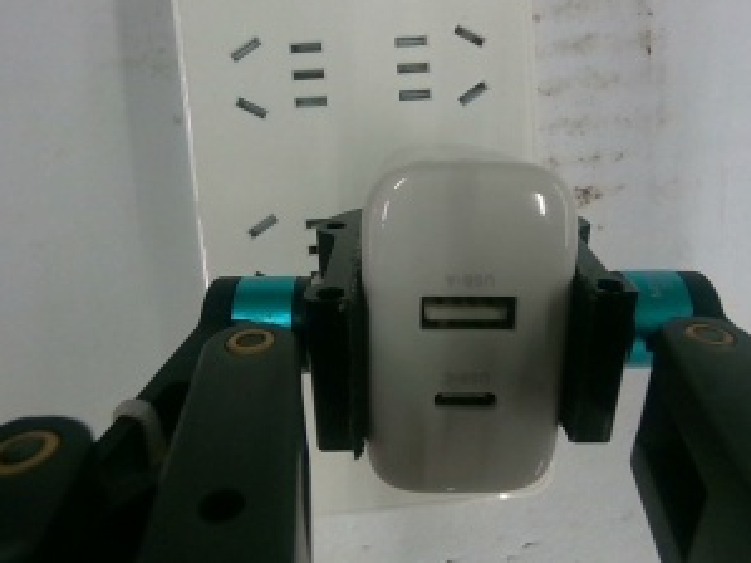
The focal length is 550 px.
<question>depth from camera for the white charger
Options: 0.088 metres | 0.047 metres | 0.025 metres</question>
<answer>0.088 metres</answer>
<question>how big is the white charger lengthwise
Options: 0.061 metres | 0.132 metres | 0.287 metres</question>
<answer>0.061 metres</answer>
<question>Give your best guess for how wide the white charger is.
Options: 0.033 metres | 0.022 metres</question>
<answer>0.033 metres</answer>
